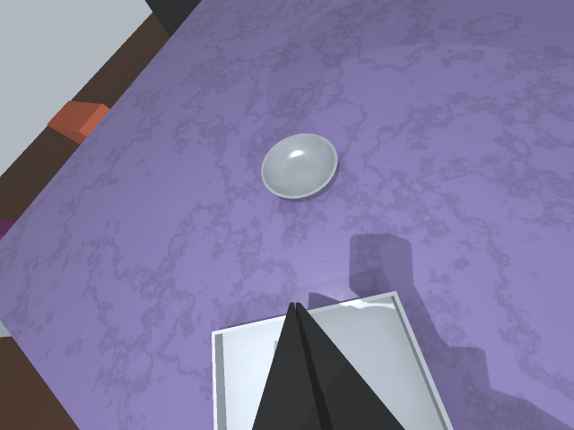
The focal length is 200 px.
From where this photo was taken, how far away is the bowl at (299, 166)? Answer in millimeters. about 263 millimeters
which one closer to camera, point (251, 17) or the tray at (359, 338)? the tray at (359, 338)
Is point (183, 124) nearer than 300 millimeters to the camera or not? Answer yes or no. no
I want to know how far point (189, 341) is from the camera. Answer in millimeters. about 216 millimeters
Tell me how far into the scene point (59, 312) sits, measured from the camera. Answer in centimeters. about 28.1 centimeters
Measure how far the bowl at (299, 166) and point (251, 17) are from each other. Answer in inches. about 18.1 inches
